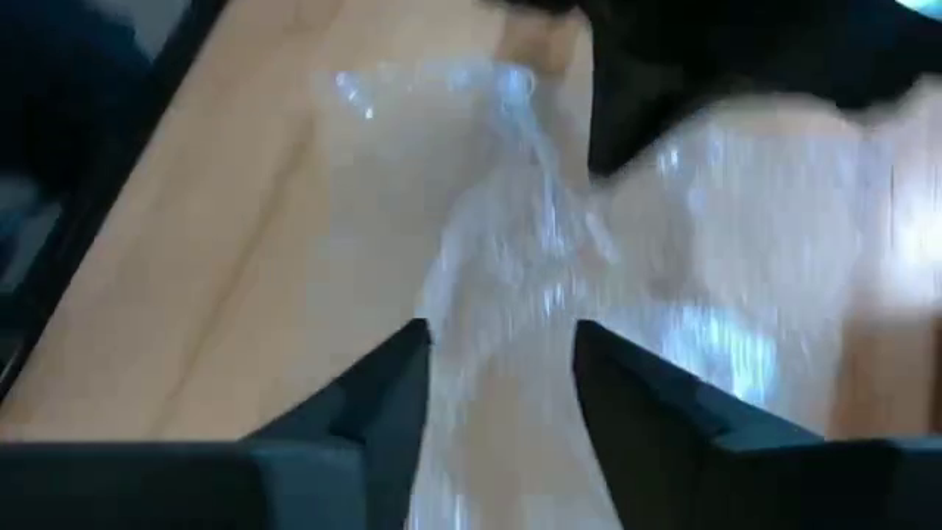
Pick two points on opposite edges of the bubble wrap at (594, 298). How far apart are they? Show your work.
True span ~ 26.7 cm
Edges: (314, 291), (846, 306)
Apparent span = sqrt((846 - 314)**2 + (306 - 291)**2) = 532 px
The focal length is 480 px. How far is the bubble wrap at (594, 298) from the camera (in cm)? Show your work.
Distance = focal length * true span / apparent span = 480 * 26.7 / 532 = 24.1 cm
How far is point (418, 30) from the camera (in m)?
0.25
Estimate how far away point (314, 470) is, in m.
0.04
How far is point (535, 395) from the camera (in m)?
0.22
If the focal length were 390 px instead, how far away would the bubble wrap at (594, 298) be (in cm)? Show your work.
Distance = focal length * true span / apparent span = 390 * 26.7 / 532 = 19.6 cm
